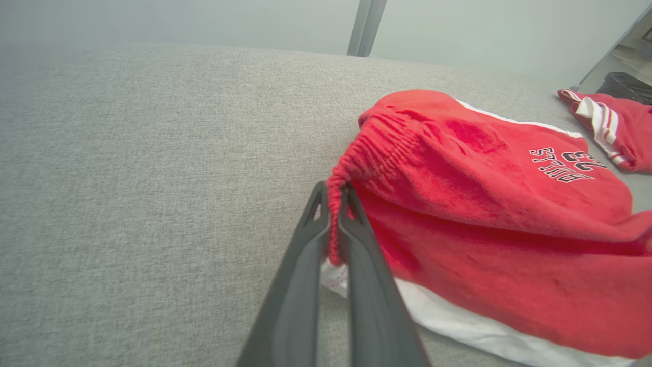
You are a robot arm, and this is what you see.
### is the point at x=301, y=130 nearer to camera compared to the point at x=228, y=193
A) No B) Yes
A

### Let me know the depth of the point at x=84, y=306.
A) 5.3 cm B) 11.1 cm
B

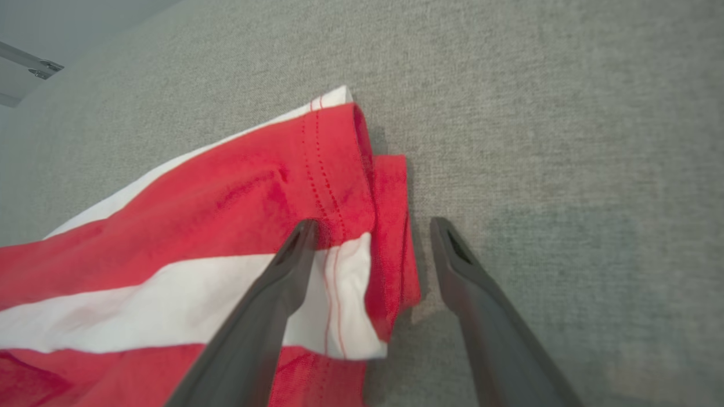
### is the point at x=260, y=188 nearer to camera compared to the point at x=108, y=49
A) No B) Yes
B

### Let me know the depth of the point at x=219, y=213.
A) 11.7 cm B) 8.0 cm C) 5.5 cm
A

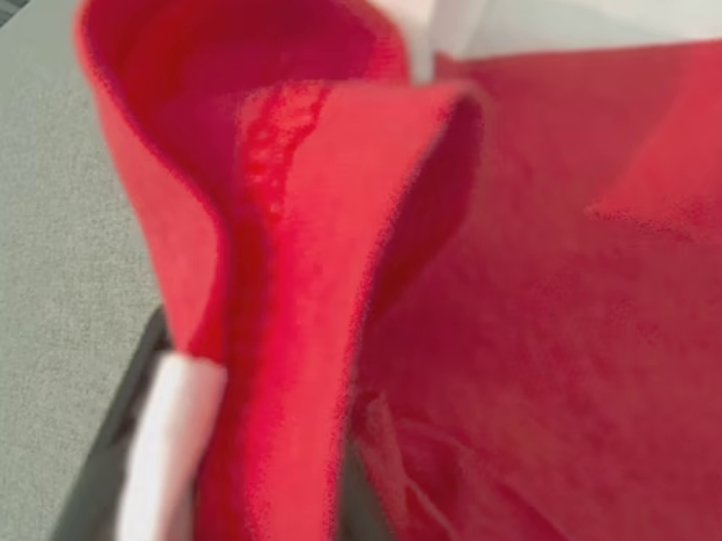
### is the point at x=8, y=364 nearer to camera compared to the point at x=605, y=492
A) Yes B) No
B

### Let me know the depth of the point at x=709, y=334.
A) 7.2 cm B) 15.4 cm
B

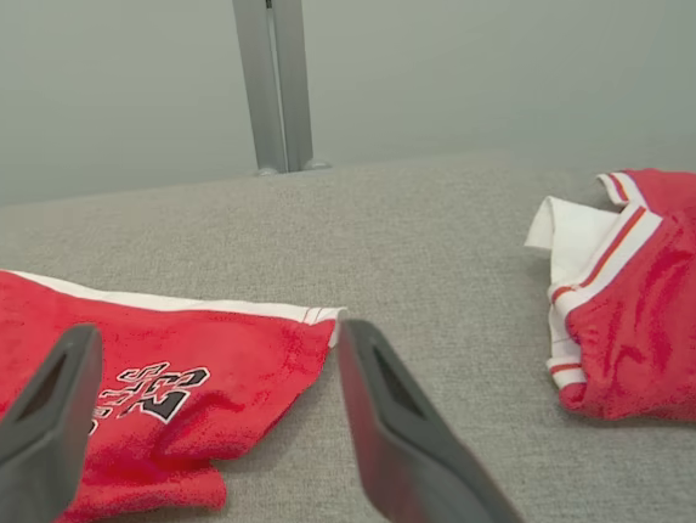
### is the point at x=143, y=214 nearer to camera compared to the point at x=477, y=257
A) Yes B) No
B

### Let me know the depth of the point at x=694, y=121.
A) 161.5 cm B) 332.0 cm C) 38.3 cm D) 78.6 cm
D

